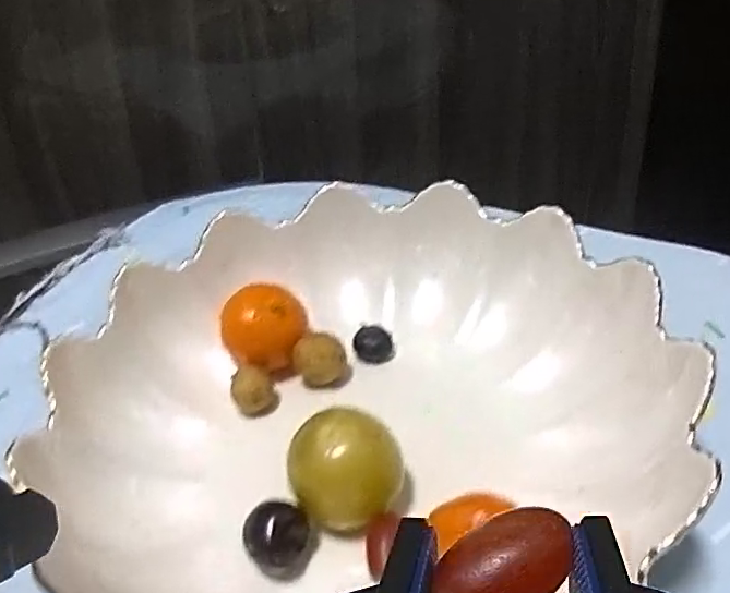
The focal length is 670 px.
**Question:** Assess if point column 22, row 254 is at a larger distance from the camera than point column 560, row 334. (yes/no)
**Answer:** Yes

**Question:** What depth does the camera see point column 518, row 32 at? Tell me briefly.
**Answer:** Roughly 61.0 cm from the viewpoint.

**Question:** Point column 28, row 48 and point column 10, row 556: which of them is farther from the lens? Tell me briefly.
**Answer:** That would be point column 28, row 48.

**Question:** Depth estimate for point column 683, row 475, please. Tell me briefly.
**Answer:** About 20.7 cm from the camera.

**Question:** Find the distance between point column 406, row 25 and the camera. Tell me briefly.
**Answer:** Maybe 58.9 cm.

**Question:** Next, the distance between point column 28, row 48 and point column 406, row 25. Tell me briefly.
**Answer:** 34.4 cm or so.

